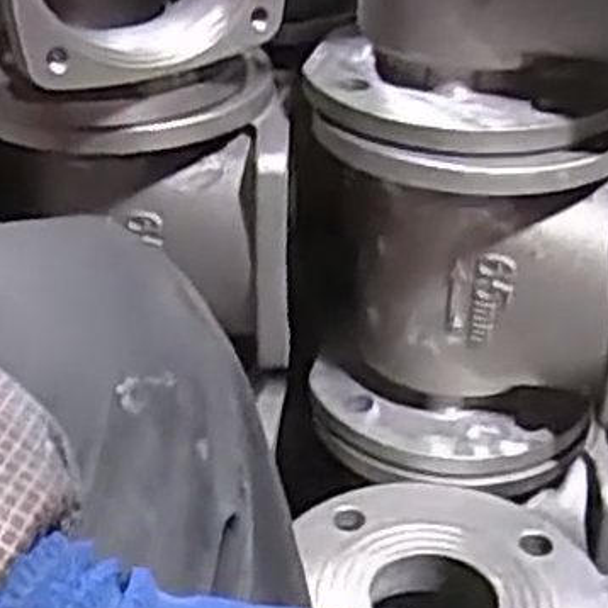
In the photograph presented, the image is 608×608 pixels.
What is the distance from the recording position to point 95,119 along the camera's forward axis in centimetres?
59.5

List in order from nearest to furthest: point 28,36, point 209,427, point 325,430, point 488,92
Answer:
point 209,427, point 28,36, point 488,92, point 325,430

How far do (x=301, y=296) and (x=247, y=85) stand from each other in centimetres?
20.3

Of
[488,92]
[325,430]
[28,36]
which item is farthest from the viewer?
[325,430]

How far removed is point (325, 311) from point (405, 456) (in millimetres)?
162

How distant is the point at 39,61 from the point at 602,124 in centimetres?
27.9

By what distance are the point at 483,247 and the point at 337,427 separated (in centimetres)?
14.2

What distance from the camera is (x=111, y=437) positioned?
32.7cm

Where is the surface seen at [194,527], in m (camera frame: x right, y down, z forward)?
(-0.032, 0.065, 0.340)

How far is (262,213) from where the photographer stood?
25.39 inches

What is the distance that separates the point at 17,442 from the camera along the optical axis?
258 millimetres

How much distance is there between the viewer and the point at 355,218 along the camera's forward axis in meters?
0.721

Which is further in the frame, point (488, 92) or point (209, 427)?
point (488, 92)

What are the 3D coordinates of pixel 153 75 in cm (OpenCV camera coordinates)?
(-7.5, -11.4, 57.6)

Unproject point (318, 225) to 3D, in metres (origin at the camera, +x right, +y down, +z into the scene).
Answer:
(0.009, -0.050, 0.739)

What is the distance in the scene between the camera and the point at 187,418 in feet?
1.106

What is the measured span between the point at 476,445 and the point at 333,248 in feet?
0.536

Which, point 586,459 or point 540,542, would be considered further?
point 586,459

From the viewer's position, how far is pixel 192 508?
1.115 feet

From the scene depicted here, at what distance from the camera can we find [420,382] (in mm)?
686

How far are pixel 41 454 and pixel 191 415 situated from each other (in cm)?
8.0

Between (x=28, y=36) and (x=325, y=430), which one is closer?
(x=28, y=36)

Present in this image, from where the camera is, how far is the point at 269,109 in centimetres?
64.9
